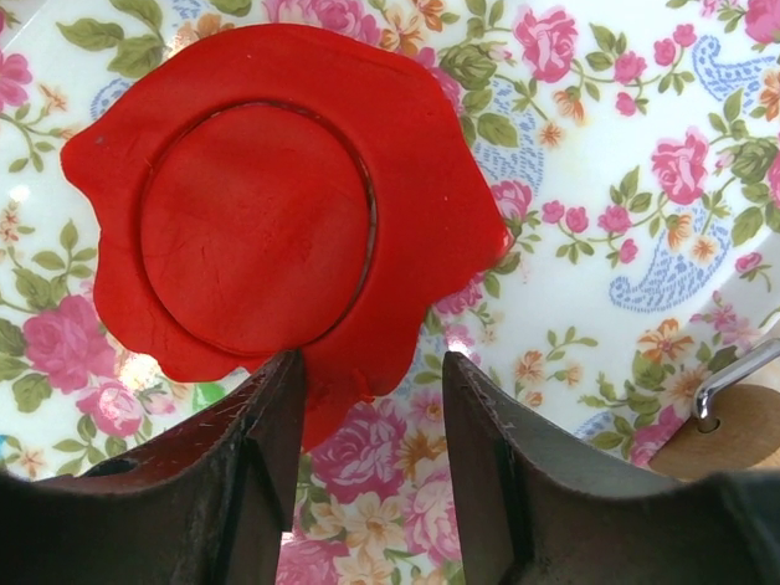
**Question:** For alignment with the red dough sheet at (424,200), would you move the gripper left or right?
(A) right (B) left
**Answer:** (A)

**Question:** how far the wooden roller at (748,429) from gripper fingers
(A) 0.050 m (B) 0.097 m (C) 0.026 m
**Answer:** (B)

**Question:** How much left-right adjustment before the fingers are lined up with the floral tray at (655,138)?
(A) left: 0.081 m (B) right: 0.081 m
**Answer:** (B)

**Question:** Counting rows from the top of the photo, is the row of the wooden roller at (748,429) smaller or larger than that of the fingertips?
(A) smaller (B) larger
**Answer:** (B)

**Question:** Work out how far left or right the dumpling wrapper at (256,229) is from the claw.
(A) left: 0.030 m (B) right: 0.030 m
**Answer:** (A)

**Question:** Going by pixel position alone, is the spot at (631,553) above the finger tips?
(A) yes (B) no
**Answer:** (B)

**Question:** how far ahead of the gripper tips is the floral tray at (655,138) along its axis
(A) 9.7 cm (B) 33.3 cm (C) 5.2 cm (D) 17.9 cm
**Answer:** (C)

